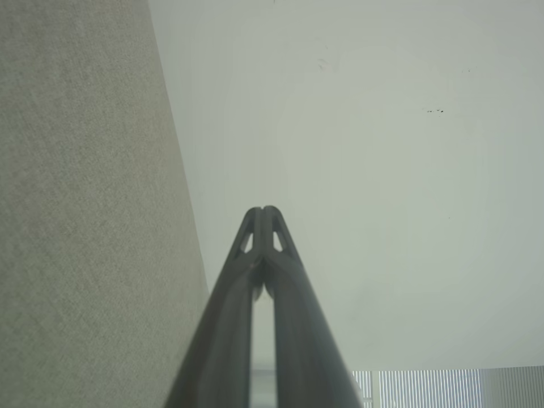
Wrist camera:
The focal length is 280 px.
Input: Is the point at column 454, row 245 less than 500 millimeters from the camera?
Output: No.
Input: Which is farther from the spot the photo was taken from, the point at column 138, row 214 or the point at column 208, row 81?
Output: The point at column 208, row 81 is further away.
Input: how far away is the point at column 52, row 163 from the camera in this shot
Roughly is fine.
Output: The depth is 168 millimeters.
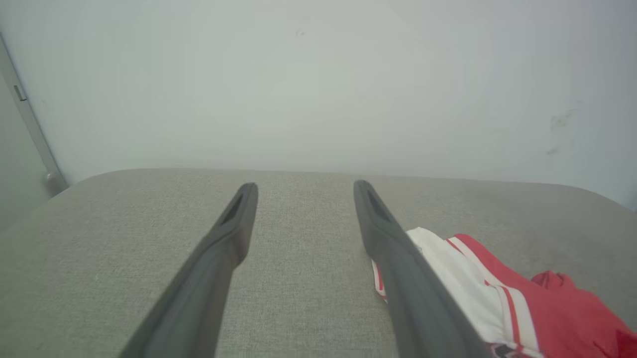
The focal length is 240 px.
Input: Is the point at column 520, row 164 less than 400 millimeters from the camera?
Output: No.
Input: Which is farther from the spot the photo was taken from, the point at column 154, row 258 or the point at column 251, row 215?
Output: The point at column 154, row 258 is further away.
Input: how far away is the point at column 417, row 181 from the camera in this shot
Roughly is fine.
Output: The depth is 468 millimeters.
